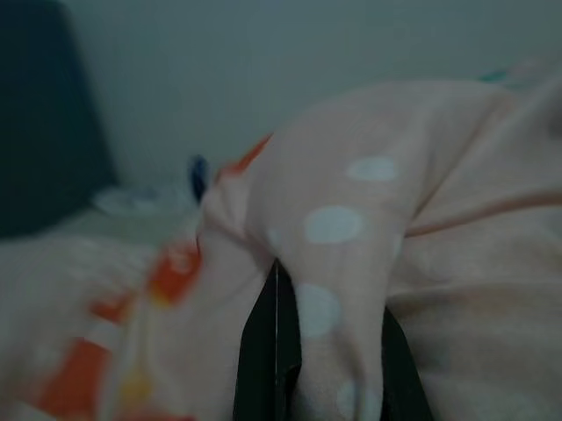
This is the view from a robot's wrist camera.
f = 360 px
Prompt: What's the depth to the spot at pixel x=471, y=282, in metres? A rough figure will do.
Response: 0.08m

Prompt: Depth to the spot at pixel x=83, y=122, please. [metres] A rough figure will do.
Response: 1.01m

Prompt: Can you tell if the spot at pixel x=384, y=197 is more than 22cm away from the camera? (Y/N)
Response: N

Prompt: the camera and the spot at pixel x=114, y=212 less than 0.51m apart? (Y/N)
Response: N

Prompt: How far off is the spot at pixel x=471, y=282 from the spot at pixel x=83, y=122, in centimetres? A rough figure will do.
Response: 113cm

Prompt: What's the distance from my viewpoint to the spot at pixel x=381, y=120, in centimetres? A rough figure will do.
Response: 12cm

